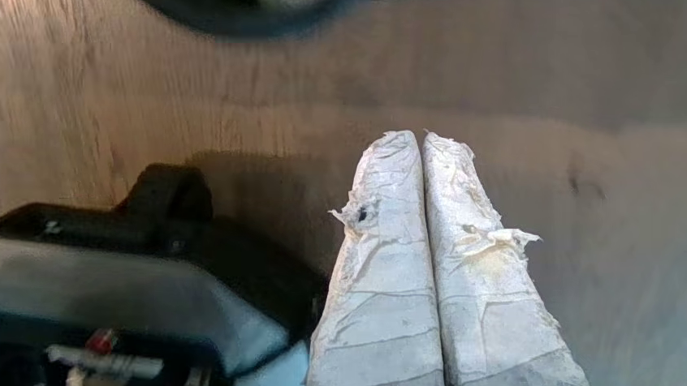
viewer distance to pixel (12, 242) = 567 millimeters
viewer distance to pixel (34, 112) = 765 millimeters
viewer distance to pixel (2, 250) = 569 millimeters
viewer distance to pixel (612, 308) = 750 millimeters
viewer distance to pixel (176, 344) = 593 millimeters
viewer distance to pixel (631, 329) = 760 millimeters
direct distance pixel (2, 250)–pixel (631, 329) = 820 millimeters
